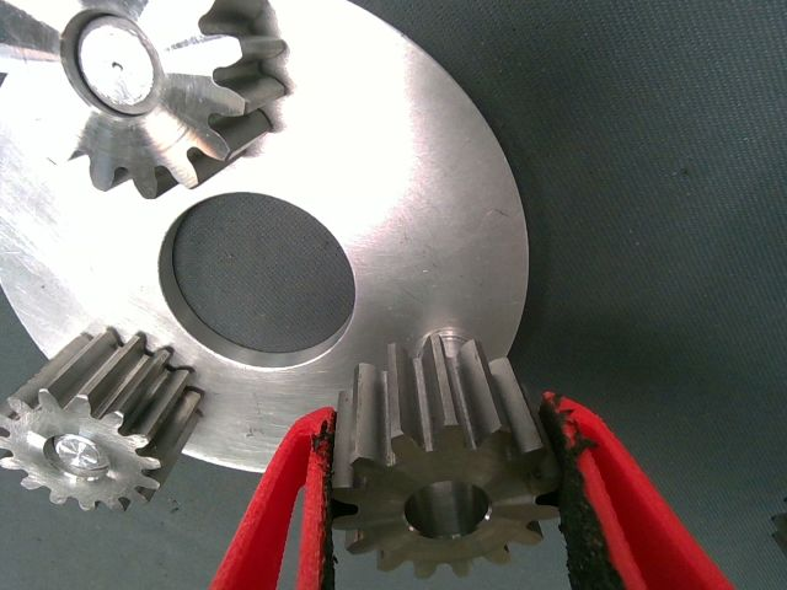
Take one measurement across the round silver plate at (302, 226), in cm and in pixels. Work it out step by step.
True span ≈ 13.3 cm
Edges: (11, 304), (509, 171)
Span in the image = √((509 - 11)² + (304 - 171)²) = 515 px
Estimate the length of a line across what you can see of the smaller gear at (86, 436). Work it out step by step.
True span ≈ 4.6 cm
Edges: (50, 499), (143, 337)
Span in the image = √((143 - 50)² + (499 - 337)²) = 187 px
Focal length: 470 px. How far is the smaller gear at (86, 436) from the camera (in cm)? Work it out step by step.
Distance = focal length × true span / span in the image = 470 × 4.6 / 187 = 11.6 cm
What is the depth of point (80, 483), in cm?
11.8
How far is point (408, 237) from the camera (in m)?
0.114
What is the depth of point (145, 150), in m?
0.080
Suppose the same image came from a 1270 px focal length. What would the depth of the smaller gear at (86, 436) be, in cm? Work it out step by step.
Distance = focal length × true span / span in the image = 1270 × 4.6 / 187 = 31.2 cm
